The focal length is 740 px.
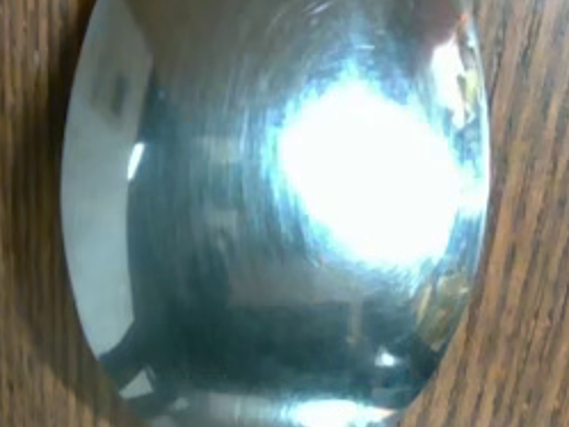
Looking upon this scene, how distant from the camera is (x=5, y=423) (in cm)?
9.0

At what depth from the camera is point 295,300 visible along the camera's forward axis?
7.5 cm

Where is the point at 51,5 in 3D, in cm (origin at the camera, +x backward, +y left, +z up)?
(-7.8, 2.4, 2.1)

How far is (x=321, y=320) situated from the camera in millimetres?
75

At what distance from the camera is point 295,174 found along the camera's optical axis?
7.3 centimetres

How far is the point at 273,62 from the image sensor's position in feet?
0.236

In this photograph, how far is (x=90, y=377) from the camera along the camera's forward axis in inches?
3.51

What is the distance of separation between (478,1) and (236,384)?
0.155 ft

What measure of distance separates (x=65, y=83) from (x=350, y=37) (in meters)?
0.030

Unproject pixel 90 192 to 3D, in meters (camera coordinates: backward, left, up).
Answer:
(-0.073, 0.019, 0.002)

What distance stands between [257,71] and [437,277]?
0.028 meters

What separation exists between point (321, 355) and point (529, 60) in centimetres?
3.9

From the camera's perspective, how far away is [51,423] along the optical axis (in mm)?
91

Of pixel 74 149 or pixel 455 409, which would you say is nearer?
pixel 74 149

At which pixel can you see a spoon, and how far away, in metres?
[279,211], 0.073 metres

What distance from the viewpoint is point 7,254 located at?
0.085m
